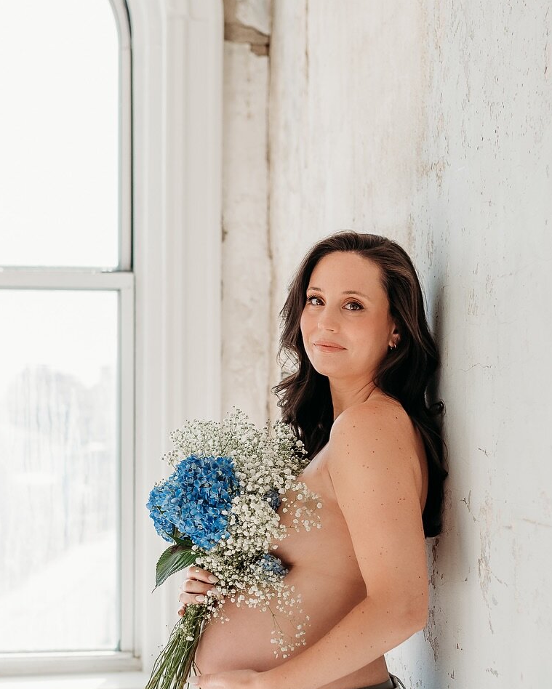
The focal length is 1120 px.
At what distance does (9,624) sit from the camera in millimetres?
3653

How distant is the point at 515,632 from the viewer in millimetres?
1513

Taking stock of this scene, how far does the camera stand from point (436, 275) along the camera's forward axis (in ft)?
6.37

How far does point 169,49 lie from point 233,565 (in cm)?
217

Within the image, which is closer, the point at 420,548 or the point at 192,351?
the point at 420,548

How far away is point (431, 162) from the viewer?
6.39 ft

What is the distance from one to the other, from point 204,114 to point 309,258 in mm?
1701

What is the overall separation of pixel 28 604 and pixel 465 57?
8.37 ft

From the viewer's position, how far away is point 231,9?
367 cm

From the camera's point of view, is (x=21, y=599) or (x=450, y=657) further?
(x=21, y=599)

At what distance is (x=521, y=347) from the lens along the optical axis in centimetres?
151

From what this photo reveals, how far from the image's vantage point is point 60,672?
360 centimetres

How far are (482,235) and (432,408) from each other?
37 cm

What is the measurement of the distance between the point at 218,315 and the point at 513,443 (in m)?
2.12

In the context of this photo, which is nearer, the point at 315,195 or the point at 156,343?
the point at 315,195

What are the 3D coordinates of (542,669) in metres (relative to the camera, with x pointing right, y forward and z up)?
(0.34, 1.40, -0.42)

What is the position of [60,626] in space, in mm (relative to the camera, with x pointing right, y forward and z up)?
(-706, 3671, -927)

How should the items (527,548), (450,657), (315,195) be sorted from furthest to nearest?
(315,195) → (450,657) → (527,548)

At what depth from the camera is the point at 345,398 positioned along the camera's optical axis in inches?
78.2

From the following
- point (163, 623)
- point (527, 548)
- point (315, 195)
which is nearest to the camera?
point (527, 548)

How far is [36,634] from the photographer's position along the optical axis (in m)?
3.66

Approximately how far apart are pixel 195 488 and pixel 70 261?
1981mm

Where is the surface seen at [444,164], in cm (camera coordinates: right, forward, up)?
(28, 188, 30)
